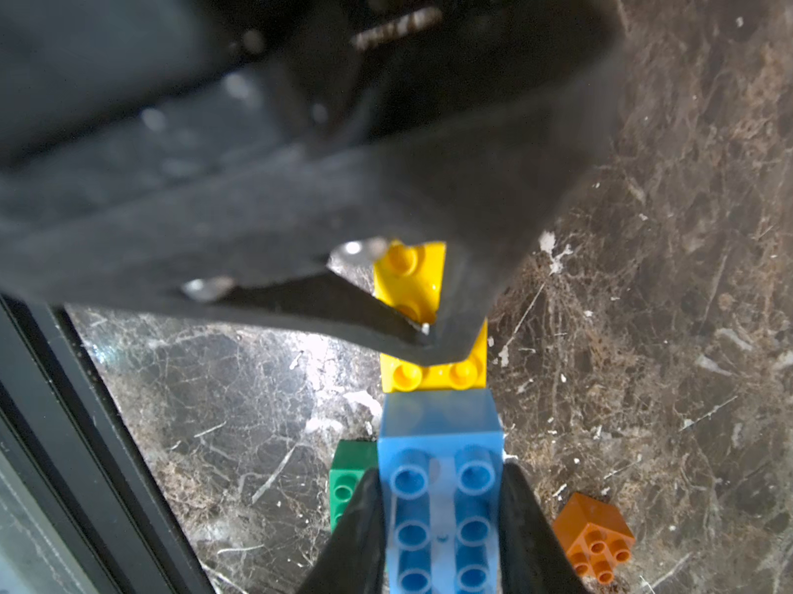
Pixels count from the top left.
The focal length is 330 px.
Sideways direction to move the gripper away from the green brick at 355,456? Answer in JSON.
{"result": "right"}
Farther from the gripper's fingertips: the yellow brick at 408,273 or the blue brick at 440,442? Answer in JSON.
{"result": "yellow brick"}
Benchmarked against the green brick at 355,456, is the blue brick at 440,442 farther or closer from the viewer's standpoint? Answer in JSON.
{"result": "closer"}
